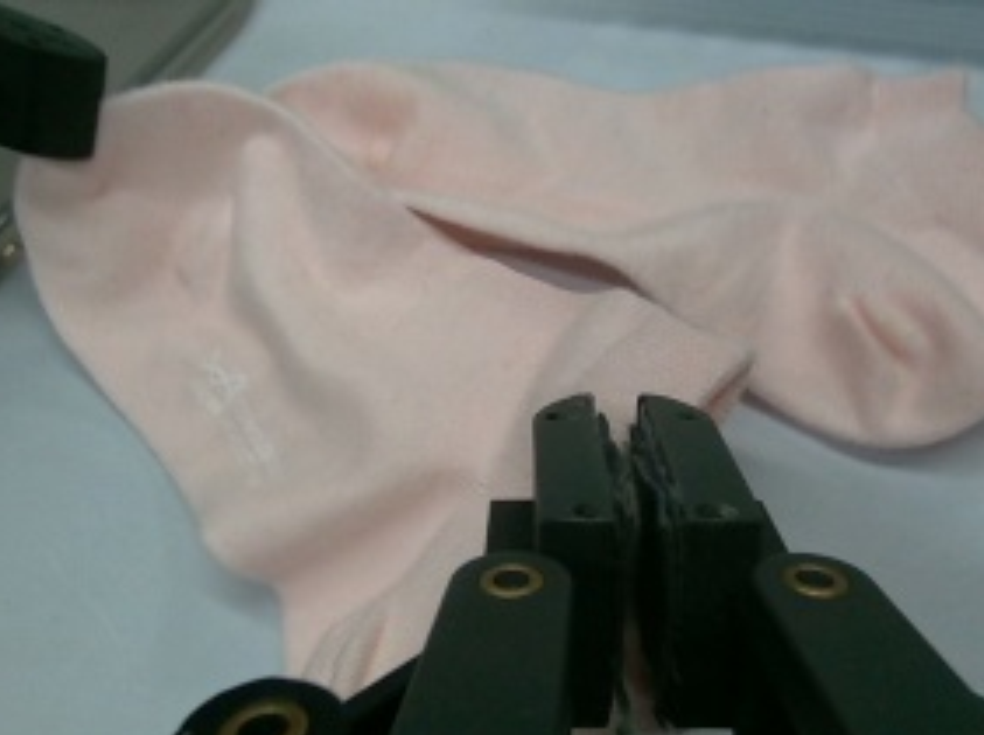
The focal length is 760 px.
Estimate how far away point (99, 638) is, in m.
0.14
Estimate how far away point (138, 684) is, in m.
0.13
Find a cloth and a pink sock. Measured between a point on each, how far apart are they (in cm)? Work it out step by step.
Cloth: at (295, 323), depth ≈ 15.7 cm
Pink sock: at (817, 211), depth ≈ 14.8 cm
Gap in the image plane ≈ 10.7 cm
Depth gap = 15.7 - 14.8 = 0.9 cm
Total distance = √(gap in the image plane² + depth gap²) = √(10.7² + 0.9²) = 10.7 cm
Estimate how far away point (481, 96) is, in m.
0.19
